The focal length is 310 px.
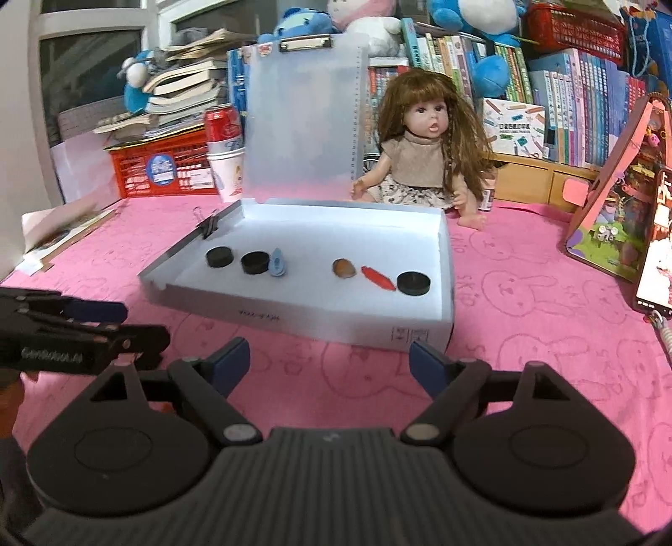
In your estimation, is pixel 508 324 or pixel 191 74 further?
pixel 191 74

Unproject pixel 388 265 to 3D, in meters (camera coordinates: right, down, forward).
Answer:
(0.061, -0.002, 0.336)

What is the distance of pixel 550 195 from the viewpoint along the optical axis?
1.478ft

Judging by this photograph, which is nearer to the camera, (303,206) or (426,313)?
(426,313)

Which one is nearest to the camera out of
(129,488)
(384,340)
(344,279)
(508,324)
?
(129,488)

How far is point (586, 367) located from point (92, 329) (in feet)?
1.174

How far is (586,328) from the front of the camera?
0.226 meters

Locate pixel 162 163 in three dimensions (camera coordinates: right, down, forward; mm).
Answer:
(-395, -243, 626)

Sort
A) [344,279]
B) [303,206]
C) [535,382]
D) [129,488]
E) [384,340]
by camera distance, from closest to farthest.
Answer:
1. [129,488]
2. [535,382]
3. [384,340]
4. [344,279]
5. [303,206]

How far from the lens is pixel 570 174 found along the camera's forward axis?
1.388 feet

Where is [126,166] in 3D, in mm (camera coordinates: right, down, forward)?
(-538, -265, 661)

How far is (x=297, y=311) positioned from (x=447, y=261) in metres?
0.155

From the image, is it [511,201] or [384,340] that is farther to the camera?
[511,201]

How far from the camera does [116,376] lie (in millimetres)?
72

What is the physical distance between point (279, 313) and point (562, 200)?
52.1 cm

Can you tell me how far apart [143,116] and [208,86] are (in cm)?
17.0

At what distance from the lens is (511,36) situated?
41.8 centimetres

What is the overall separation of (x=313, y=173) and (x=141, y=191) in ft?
1.618

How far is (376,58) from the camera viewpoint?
450 mm

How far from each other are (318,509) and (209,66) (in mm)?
658

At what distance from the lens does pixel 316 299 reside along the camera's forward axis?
29.2cm

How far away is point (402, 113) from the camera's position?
16.00 inches

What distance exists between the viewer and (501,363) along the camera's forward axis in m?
0.213
